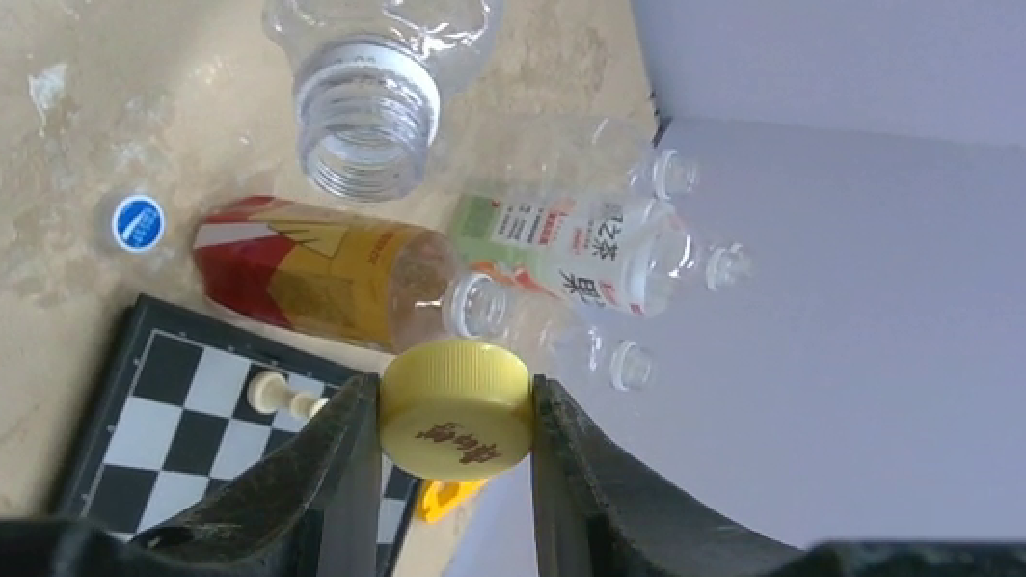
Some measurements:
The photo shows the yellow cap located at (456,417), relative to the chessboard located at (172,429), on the right.
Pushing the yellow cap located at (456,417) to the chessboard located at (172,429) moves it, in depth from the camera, farther
